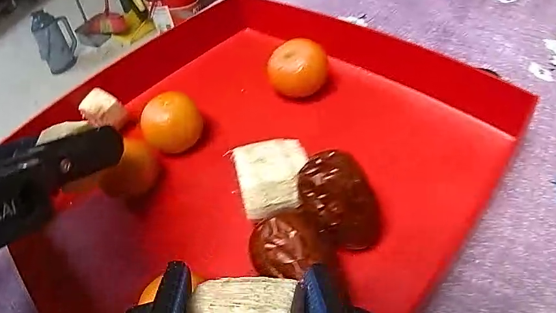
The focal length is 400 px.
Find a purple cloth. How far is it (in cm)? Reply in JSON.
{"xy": [529, 279], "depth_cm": 13.8}
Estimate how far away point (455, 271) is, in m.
0.151
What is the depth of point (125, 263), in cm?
18.5
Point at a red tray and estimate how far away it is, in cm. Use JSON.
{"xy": [431, 129], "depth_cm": 20.7}
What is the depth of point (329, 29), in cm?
25.3
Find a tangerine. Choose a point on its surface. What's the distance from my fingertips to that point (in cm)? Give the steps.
Where the fingertips would meet: at (246, 279), depth ≈ 12.9 cm
Tangerine: at (298, 67), depth ≈ 22.6 cm
Ahead = object depth - fingertip depth = 22.6 - 12.9 = 9.7 cm
Right of the fingertips ≈ 3.1 cm
Down from the fingertips ≈ -9.5 cm
Distance = sqrt(ahead^2 + right^2 + down^2) = sqrt(9.7^2 + 3.1^2 + (-9.5)^2) = 13.9 cm
